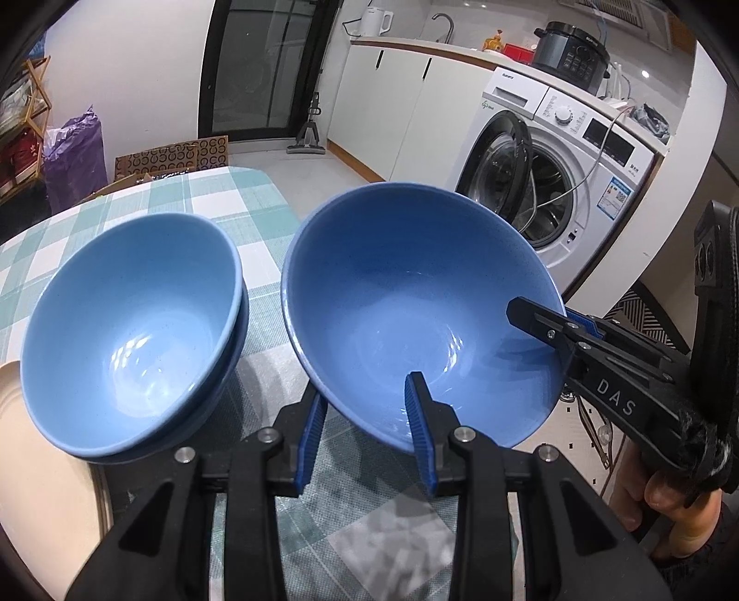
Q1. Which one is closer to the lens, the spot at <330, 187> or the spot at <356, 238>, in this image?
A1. the spot at <356, 238>

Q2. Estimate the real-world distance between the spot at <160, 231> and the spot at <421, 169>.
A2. around 1.265m

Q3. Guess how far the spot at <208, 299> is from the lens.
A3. around 0.181m

